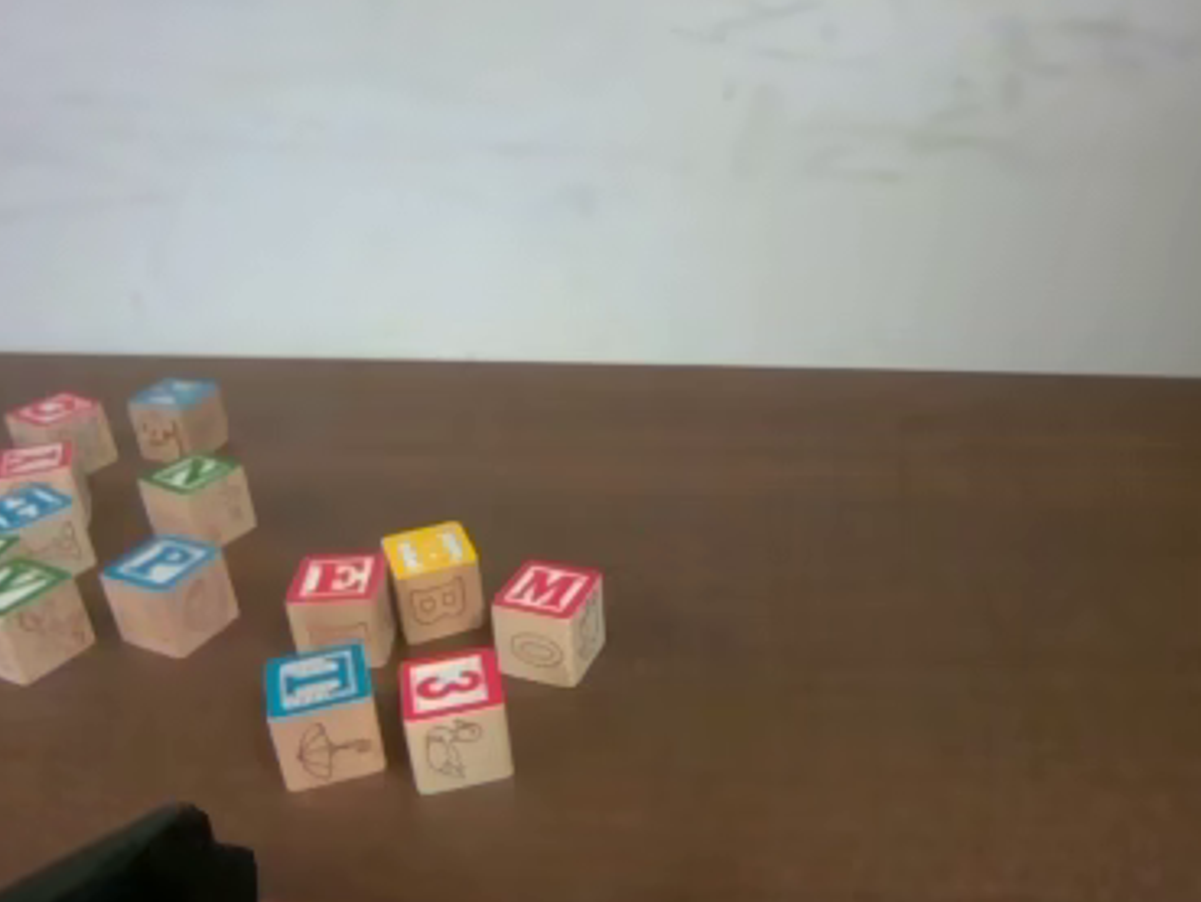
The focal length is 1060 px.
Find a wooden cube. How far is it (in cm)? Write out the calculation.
Location: (317, 685)
Edges: (309, 652), (335, 780)
Apparent span = √((335 − 309)² + (780 − 652)²) = 131 px
Actual span ≈ 4.1 cm
Distance = focal length × actual span ÷ apparent span = 1060 × 4.1 ÷ 131 = 33.2 cm
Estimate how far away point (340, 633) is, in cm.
37.5
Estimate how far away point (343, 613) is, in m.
0.37
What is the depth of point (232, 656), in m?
0.39
